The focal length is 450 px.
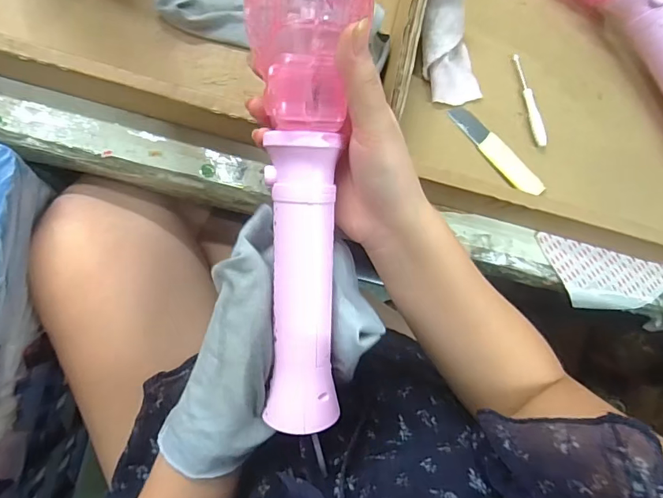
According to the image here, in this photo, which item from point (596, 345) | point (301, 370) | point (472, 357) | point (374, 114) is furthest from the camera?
point (596, 345)

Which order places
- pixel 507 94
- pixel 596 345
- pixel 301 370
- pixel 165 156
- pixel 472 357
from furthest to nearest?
pixel 596 345, pixel 507 94, pixel 165 156, pixel 472 357, pixel 301 370

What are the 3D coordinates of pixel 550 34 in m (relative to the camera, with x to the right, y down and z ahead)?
(0.200, -0.195, 0.415)

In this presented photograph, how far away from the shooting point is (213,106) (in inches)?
12.25

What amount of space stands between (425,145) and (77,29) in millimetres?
293

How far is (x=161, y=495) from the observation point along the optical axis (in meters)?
0.299

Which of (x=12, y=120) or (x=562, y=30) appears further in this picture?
(x=562, y=30)

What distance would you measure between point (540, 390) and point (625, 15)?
329mm

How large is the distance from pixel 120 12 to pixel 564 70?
15.07 inches

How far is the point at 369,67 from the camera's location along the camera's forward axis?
0.232 m

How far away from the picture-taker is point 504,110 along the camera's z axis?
40.2 centimetres

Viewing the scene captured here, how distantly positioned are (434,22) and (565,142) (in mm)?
155

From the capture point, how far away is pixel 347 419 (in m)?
0.369

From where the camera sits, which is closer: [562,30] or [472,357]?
[472,357]

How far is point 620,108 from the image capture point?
1.371ft

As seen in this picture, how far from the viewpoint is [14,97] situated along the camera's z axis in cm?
34.7

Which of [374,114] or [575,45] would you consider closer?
[374,114]

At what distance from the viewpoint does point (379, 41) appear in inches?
14.49

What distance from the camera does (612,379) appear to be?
84.1cm

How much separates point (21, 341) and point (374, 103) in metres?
0.343

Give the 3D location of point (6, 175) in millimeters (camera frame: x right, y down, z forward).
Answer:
(-224, -51, 313)

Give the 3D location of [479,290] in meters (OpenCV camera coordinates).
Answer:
(0.102, 0.028, 0.312)

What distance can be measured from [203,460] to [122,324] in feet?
0.458
